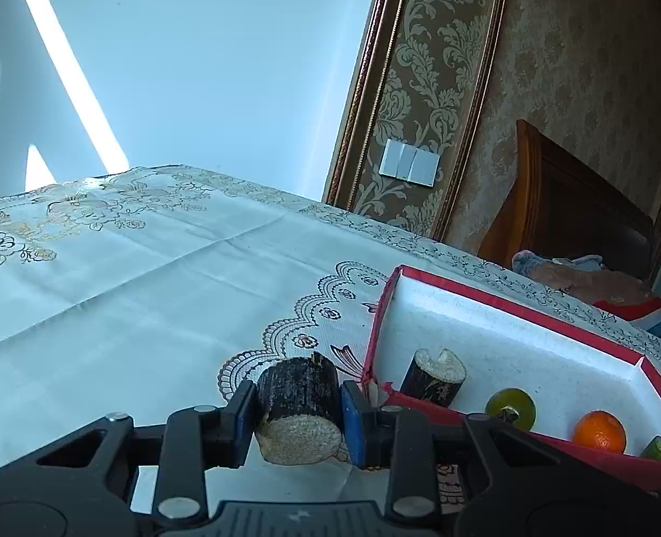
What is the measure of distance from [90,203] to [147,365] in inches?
12.06

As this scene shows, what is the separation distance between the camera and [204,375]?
0.212 m

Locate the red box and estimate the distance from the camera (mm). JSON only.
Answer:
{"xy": [506, 307], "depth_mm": 362}

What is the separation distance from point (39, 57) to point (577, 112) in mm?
1718

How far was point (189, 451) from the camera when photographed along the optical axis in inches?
2.91

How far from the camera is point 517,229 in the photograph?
1159 mm

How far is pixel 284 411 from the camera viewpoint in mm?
124

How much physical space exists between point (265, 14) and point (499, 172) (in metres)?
0.853

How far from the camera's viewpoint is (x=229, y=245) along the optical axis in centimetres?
39.4

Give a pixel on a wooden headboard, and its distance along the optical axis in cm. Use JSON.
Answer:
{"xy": [570, 205], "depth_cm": 129.0}

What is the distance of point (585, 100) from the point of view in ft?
4.195

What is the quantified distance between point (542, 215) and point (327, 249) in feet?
3.353

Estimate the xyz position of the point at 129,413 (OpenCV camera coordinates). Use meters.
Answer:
(-0.096, 0.069, 0.166)

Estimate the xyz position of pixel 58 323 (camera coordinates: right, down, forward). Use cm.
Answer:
(-16.9, 3.2, 20.6)

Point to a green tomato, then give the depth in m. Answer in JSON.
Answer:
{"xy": [511, 407], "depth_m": 0.213}

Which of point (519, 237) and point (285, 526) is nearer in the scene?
point (285, 526)

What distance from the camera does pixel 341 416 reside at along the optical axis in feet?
0.423

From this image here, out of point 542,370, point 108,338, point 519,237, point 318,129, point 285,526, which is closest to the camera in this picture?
point 285,526

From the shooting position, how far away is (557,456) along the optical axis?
6.9 centimetres

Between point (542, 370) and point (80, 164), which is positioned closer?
point (542, 370)
